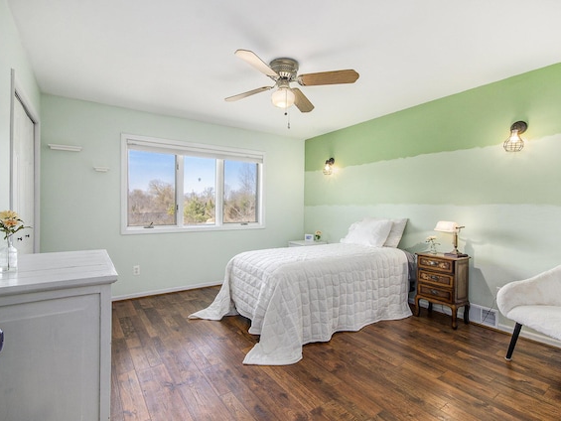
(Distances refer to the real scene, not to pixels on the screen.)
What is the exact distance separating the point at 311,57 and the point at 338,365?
250 cm

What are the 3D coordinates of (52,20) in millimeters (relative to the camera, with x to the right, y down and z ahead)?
(-1592, -1325, 2007)

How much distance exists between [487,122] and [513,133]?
12.0 inches

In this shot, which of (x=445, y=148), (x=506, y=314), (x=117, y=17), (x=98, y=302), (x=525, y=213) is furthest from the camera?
(x=445, y=148)

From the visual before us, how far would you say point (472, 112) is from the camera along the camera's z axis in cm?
317

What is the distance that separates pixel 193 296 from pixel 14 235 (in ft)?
6.98

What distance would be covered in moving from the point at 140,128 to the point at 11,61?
186cm

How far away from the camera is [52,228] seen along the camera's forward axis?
330 cm

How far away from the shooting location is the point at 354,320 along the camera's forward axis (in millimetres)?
2925

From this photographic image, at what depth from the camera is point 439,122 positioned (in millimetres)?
3458

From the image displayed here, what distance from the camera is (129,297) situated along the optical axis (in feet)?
12.3

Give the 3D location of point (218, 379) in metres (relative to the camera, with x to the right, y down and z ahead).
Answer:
(-0.44, 1.20, 2.06)

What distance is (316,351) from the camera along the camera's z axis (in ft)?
8.10

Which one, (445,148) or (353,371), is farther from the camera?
(445,148)

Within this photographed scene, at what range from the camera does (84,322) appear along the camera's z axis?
4.00 ft

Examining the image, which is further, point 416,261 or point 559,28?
point 416,261

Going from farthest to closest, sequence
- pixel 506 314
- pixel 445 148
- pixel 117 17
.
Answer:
pixel 445 148 > pixel 506 314 > pixel 117 17

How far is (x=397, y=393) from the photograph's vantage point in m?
1.94

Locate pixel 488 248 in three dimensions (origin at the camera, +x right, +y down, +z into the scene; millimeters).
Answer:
(2145, 396, 3067)

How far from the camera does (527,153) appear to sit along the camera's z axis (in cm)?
281

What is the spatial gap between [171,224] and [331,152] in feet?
9.11

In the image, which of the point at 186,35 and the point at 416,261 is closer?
the point at 186,35

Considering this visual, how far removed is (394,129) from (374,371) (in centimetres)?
298
